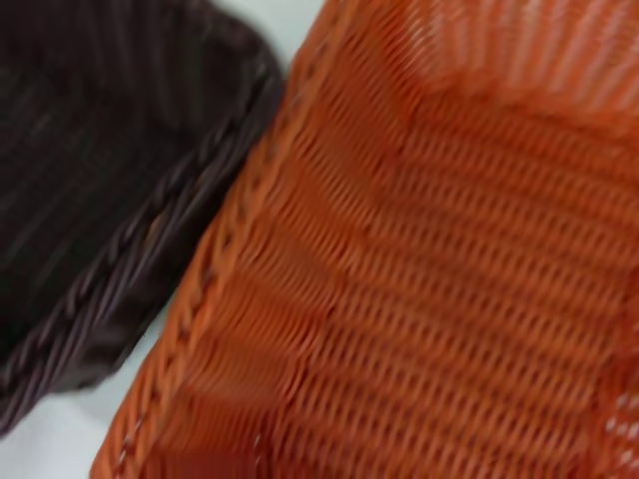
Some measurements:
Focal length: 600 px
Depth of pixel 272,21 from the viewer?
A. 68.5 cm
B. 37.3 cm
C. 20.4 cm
B
